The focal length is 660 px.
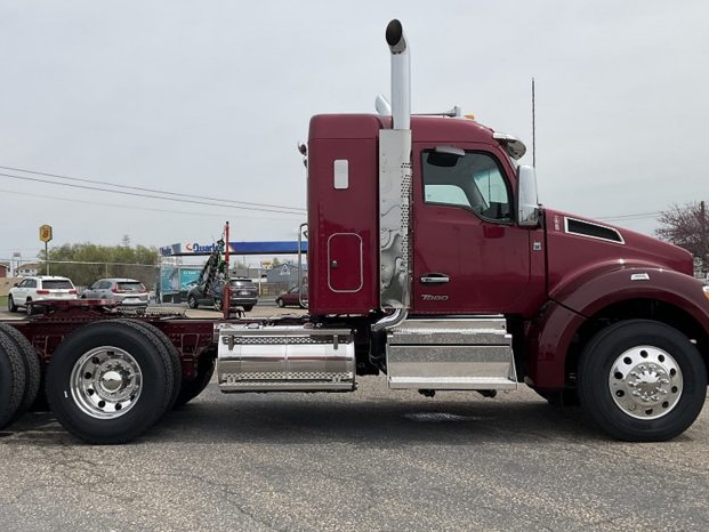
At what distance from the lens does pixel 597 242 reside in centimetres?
619

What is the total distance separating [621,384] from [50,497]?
14.7 ft

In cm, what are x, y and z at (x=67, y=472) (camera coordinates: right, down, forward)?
(-213, 153, 485)

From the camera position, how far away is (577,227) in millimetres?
6234

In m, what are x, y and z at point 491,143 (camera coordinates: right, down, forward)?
(1.26, -1.13, 6.14)

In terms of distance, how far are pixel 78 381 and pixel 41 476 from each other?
3.59ft

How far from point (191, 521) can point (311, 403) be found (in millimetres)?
3867

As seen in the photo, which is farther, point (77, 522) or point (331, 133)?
point (331, 133)

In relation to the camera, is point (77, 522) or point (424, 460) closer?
point (77, 522)

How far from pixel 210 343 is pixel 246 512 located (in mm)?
2332

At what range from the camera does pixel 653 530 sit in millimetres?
3777

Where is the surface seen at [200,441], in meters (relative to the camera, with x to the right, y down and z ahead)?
(-1.36, 1.55, 5.80)

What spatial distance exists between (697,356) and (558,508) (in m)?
2.38

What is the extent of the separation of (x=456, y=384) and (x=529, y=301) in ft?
3.68

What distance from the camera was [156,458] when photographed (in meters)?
5.22

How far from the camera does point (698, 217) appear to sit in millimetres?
34459

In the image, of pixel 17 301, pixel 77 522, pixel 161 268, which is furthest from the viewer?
pixel 161 268

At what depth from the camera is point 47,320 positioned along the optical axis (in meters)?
6.09

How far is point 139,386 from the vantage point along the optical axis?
565 centimetres

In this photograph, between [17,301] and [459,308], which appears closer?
[459,308]

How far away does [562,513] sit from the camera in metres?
4.03

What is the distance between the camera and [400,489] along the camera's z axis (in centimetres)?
447

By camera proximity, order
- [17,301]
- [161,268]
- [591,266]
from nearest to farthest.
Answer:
[591,266], [17,301], [161,268]
